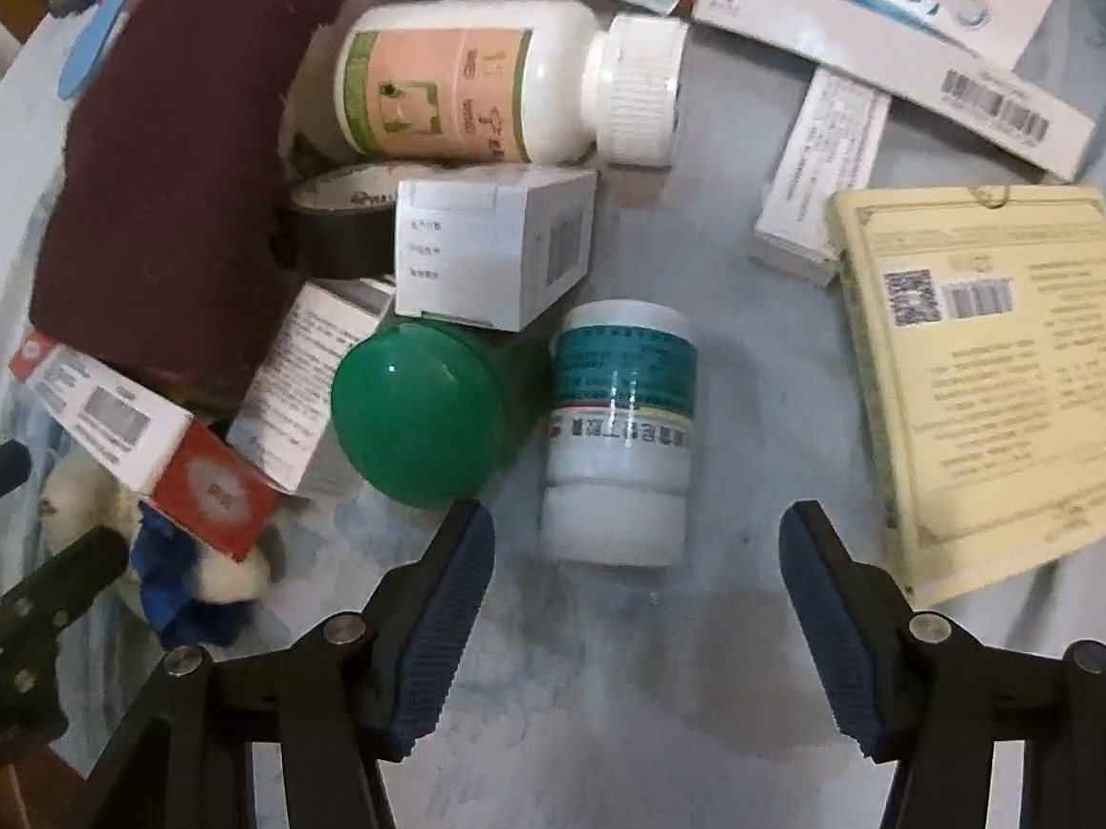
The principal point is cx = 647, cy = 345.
Report the vector from the camera to the teal label as three numbers in centimetres, with axes x right, y down, z forward.
Answer: -0.3, 0.2, 12.7
